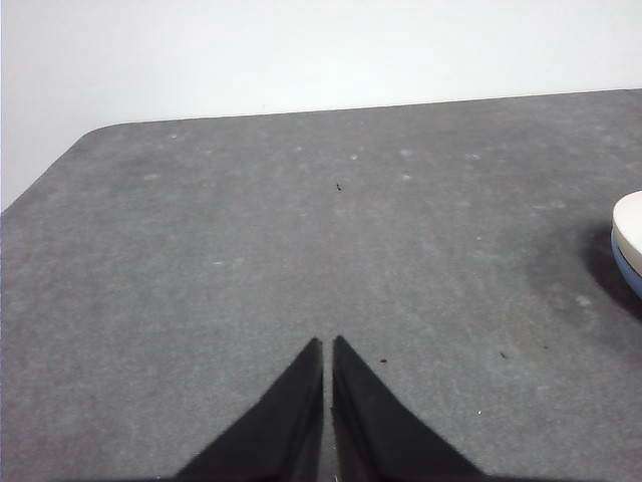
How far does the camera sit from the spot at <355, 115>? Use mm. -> 692 mm
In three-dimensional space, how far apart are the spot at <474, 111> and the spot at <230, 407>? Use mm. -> 586 mm
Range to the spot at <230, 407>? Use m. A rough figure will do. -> 0.25 m
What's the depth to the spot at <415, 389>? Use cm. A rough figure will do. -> 26 cm
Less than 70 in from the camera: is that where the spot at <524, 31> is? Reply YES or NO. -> YES
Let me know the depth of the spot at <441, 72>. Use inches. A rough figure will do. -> 28 in
